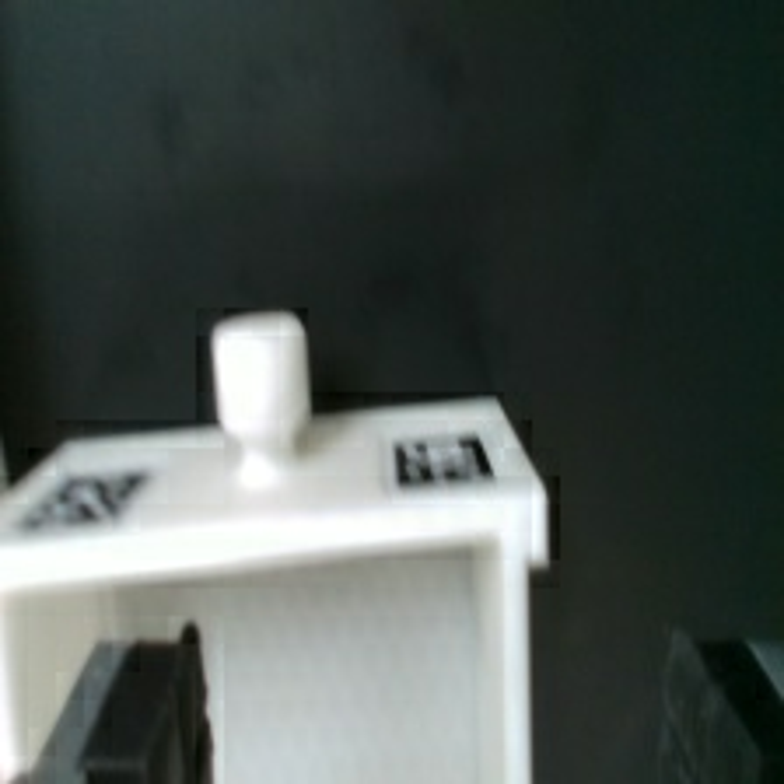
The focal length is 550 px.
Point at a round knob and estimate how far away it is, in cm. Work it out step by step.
Pixel: (260, 362)
Edge pixels: (219, 391), (306, 386)
Apparent size = √((306 - 219)² + (391 - 386)²) = 87 px
Actual size ≈ 1.8 cm
Depth = focal length × actual size / apparent size = 550 × 1.8 / 87 = 11.4 cm
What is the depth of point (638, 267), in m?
0.143
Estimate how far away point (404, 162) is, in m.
0.137
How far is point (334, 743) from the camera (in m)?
0.160
